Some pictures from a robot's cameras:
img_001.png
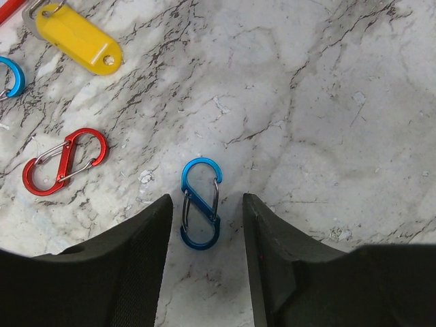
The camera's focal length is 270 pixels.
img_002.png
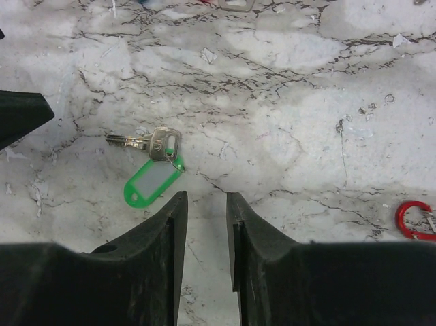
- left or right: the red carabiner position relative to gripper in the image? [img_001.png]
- left
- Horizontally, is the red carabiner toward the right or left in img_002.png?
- right
